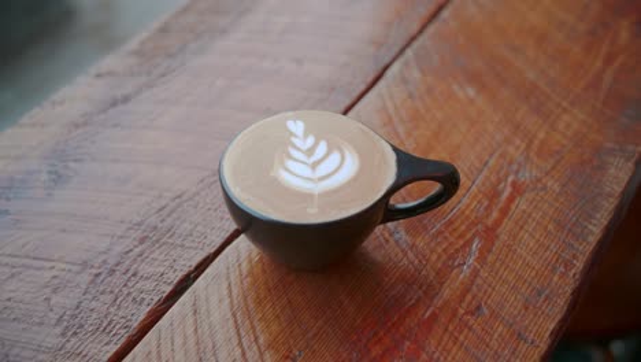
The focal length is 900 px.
Would you say the cup handle sits under 21 centimetres away from the camera? Return JSON.

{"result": false}

Give me the depth of the black ceramic cup. Answer in cm. Return JSON.

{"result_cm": 45.4}

Which one is closer to the lens, the spot at pixel (173, 119) or the spot at pixel (329, 177), in this image? Return JSON.

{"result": "spot at pixel (329, 177)"}

ok so the spot at pixel (469, 71) and the spot at pixel (4, 295), which one is further away from the camera in this shot
Return JSON.

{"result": "spot at pixel (469, 71)"}

How far off is the spot at pixel (329, 177) from the black ceramic cup @ (345, 226)? Answer in cm. Return JSON.

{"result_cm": 3.4}

Judging from the image, how far is the spot at pixel (469, 71) from the cup handle @ (415, 174)? Answer in cm. Return JSON.

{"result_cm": 18.3}

